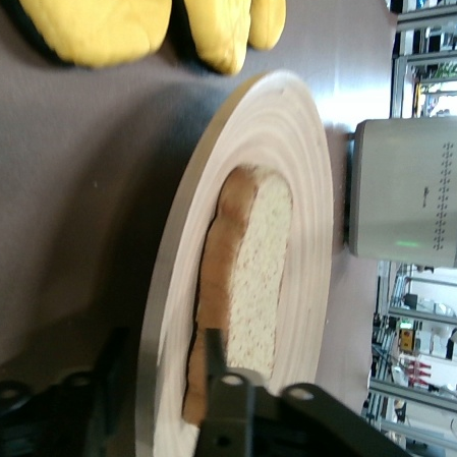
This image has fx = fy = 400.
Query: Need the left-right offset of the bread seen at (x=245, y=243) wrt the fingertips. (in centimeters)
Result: right: 3.9
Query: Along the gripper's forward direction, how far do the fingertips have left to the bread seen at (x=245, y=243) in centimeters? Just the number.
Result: 5.3
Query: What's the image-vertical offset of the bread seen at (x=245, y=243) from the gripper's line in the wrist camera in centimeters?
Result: up: 4.3
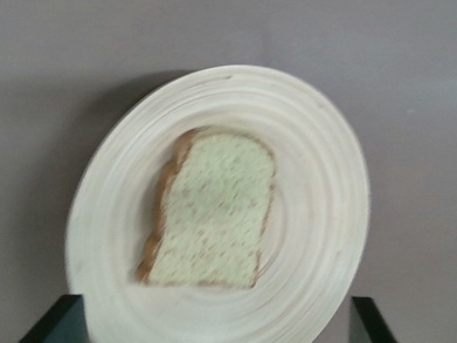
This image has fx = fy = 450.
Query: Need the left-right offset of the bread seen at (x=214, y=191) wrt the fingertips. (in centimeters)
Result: left: 1.8
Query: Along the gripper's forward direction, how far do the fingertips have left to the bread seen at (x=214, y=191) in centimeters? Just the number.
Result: 23.9
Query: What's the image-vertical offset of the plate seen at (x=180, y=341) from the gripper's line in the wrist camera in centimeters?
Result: down: 13.4
